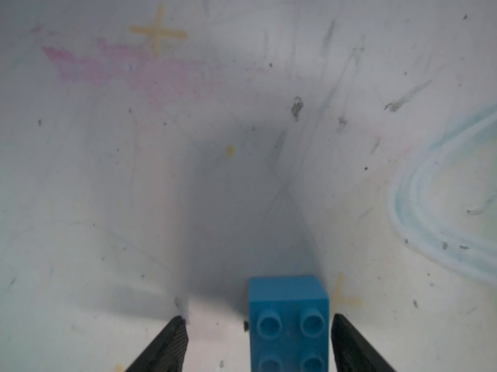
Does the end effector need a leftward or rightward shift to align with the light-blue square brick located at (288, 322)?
right

